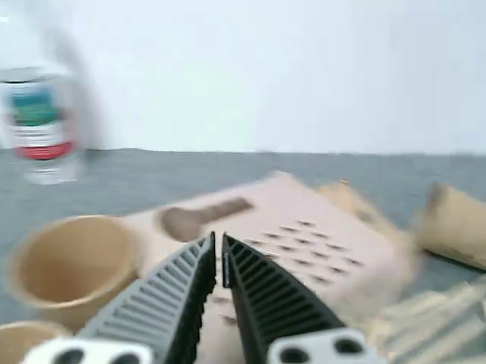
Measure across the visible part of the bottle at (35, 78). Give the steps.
True span ≈ 16.1 cm
Edges: (31, 21), (45, 183)
Apparent span = √((45 − 31)² + (183 − 21)²) = 163 px
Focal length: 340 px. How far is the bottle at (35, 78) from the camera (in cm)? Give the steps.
Distance = focal length × true span / apparent span = 340 × 16.1 / 163 = 33.6 cm
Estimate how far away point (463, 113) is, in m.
0.456
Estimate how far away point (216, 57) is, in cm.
40.3
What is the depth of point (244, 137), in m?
0.459
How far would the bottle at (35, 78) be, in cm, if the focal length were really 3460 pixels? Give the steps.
Distance = focal length × true span / apparent span = 3460 × 16.1 / 163 = 341.8 cm
